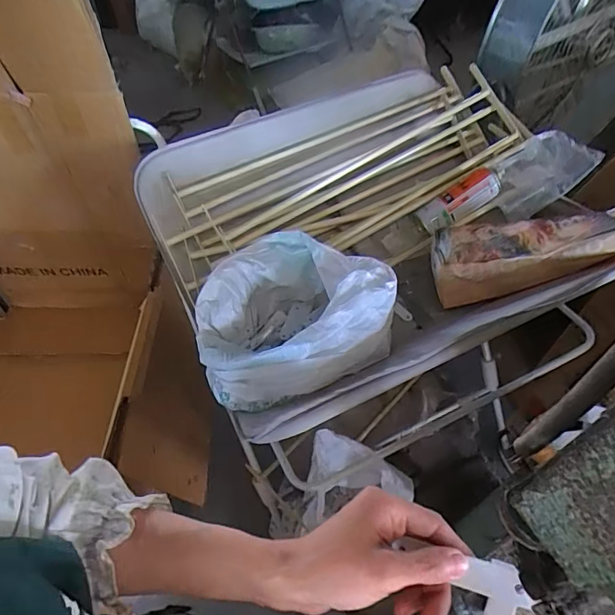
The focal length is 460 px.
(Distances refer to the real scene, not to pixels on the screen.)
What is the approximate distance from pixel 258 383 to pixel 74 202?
33.39 inches

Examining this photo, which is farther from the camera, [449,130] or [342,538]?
[449,130]

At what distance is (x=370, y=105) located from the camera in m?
1.070

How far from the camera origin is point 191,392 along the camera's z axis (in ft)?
3.928

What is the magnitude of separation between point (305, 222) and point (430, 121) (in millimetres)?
356

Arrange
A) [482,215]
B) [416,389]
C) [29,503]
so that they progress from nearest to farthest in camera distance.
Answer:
[29,503]
[482,215]
[416,389]

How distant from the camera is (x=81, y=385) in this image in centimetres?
147.7

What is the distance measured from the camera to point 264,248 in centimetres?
75.9

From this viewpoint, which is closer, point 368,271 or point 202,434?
point 368,271

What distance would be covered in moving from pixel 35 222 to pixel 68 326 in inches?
16.08

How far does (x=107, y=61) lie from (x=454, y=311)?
83.5 centimetres

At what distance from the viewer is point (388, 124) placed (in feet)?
3.524

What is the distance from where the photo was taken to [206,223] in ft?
3.036

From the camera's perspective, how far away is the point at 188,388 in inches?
47.65

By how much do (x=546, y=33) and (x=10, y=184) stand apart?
5.113 feet

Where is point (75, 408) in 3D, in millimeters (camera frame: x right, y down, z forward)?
(-760, 330, 1491)

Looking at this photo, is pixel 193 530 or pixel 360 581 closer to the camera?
pixel 360 581

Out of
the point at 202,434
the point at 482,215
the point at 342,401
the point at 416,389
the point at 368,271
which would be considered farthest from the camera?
the point at 416,389

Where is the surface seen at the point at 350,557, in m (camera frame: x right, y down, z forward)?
(0.026, 0.156, 0.286)

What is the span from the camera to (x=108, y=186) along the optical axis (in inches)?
44.95

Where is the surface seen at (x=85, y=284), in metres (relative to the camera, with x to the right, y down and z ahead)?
(-0.734, -0.077, 1.515)

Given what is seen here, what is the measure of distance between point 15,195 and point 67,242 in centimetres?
18.9

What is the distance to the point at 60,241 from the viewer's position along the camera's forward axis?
1354mm
